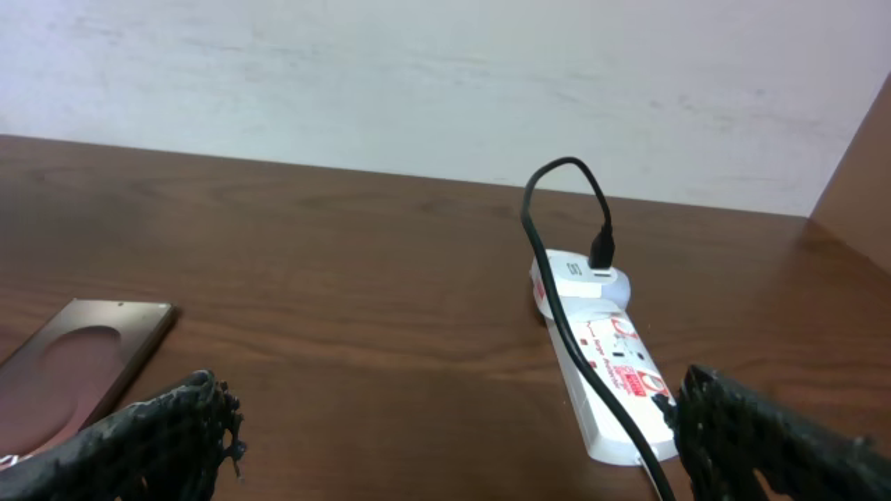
In the left-right direction, how far is the socket at <599, 352> from the fingers? Answer: 10.6 cm right.
Say the depth of the socket at <599, 352>. Answer: 30.5 cm.
